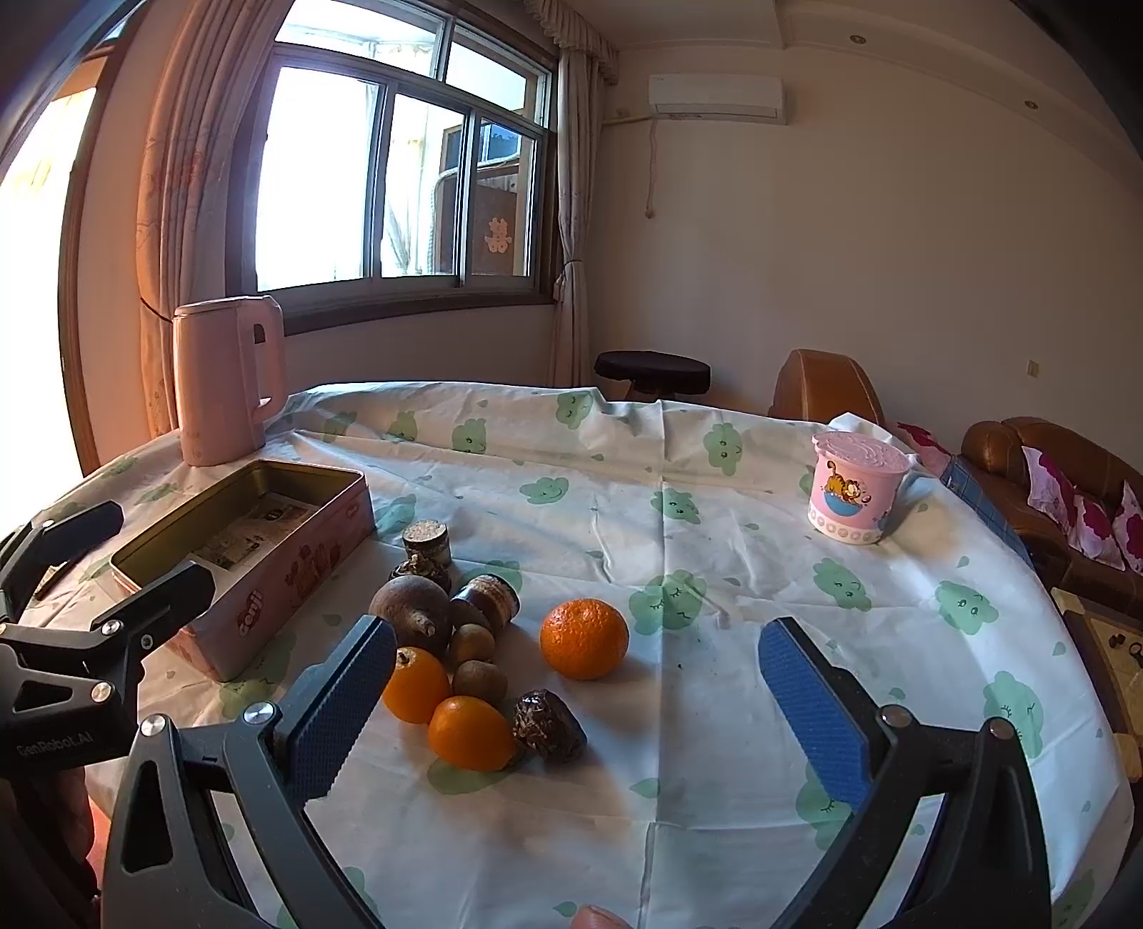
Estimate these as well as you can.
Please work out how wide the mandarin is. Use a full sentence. The estimated width of the mandarin is 4.7 cm.
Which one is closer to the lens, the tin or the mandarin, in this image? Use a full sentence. Of the tin and the mandarin, the camera is closer to the mandarin.
